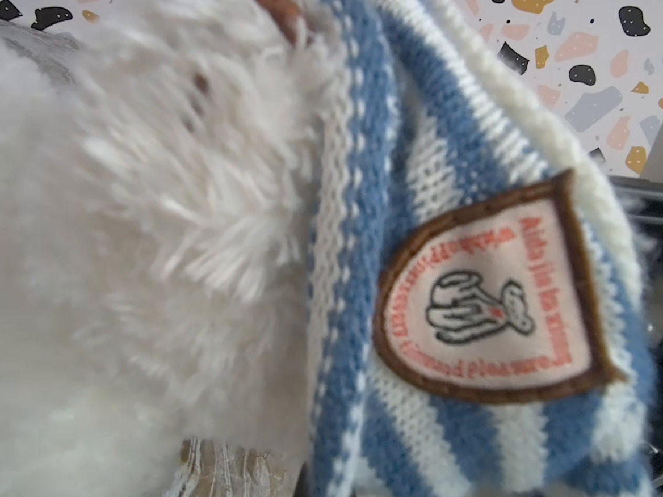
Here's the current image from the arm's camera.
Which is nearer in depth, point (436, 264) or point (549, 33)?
point (436, 264)
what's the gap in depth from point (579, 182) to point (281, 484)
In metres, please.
about 0.210 m
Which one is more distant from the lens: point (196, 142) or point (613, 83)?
point (613, 83)
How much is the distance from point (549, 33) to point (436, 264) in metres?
about 0.704 m
